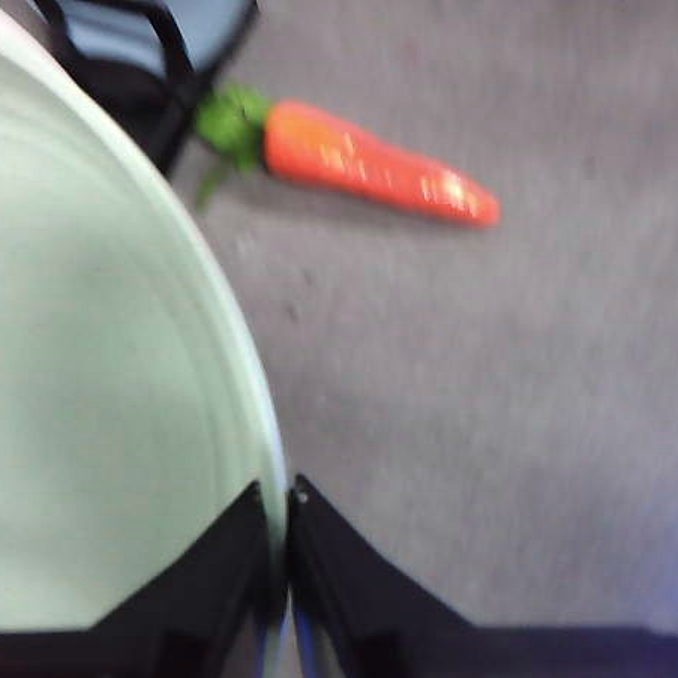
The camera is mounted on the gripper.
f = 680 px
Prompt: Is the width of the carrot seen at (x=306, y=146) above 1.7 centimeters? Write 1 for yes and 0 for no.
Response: 1

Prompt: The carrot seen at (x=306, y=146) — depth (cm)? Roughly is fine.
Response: About 40 centimeters.

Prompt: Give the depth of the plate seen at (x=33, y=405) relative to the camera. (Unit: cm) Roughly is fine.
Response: About 17 centimeters.

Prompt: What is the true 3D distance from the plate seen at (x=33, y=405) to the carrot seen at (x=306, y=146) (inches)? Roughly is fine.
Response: About 11 inches.

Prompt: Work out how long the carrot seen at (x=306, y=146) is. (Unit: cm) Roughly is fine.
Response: About 19 centimeters.

